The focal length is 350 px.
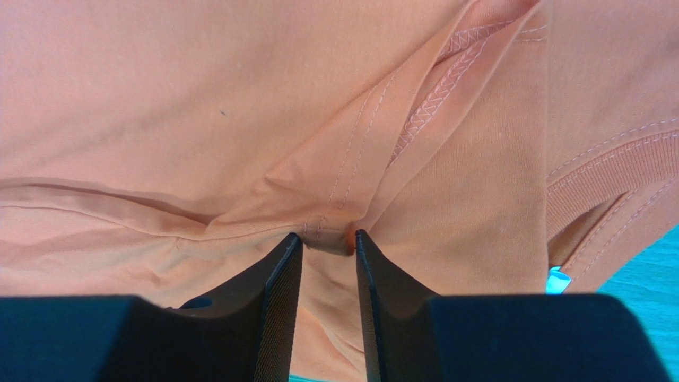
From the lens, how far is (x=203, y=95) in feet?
0.504

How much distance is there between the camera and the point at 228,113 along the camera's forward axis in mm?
156

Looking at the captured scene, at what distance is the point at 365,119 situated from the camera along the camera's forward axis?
0.143 m

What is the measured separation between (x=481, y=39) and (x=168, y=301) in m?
0.203

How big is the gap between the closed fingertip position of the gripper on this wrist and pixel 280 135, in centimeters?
5.2

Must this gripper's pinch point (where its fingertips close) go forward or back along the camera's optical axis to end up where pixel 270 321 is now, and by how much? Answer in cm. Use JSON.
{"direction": "back", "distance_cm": 7.1}

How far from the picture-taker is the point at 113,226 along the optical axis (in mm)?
177

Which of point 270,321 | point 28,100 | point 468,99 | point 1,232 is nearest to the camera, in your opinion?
point 270,321

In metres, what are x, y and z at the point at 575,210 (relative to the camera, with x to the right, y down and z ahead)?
(0.111, 0.008, 0.161)

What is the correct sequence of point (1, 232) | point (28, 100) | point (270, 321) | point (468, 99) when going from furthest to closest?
1. point (1, 232)
2. point (28, 100)
3. point (468, 99)
4. point (270, 321)

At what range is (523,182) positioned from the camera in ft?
0.499

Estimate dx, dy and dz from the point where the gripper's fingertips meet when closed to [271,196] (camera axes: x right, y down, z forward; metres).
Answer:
(-0.027, -0.019, 0.014)

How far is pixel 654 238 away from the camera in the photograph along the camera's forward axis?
0.164m

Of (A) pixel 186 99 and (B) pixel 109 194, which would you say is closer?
(A) pixel 186 99

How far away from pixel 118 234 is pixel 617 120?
24.1 cm

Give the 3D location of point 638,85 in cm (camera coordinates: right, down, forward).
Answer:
(12.0, -4.3, 13.8)

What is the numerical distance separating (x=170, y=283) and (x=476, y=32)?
19.2cm

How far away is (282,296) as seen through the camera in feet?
0.308

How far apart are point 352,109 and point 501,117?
0.062 metres

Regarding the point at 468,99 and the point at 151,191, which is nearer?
the point at 468,99

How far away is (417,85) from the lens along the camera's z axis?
0.135 metres

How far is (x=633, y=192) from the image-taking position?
0.157 meters

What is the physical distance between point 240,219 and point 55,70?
10.5 centimetres

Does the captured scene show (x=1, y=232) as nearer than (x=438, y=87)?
No

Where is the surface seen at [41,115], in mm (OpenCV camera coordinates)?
(-140, -36, 161)

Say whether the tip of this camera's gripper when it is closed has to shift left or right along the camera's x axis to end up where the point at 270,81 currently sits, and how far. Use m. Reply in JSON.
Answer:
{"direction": "left", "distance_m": 0.025}
